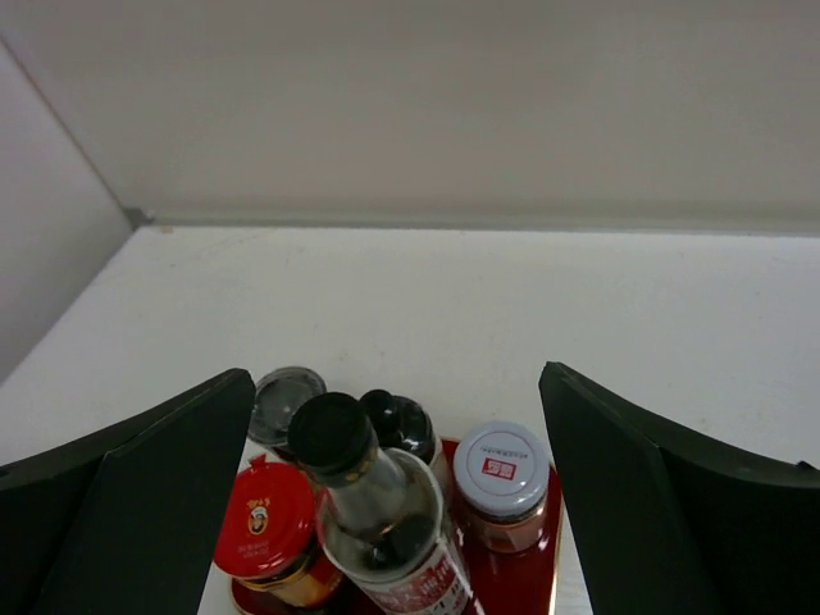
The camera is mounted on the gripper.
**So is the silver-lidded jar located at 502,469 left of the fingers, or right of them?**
Right.

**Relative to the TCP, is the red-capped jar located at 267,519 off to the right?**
No.

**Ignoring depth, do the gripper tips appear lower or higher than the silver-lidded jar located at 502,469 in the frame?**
Higher.

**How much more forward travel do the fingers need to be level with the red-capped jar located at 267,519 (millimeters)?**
Around 13 millimeters.

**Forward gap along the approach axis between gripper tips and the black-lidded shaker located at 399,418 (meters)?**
Around 0.076 meters.

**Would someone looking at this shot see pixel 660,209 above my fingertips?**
Yes.

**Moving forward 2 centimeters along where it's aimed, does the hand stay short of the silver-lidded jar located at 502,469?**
Yes.

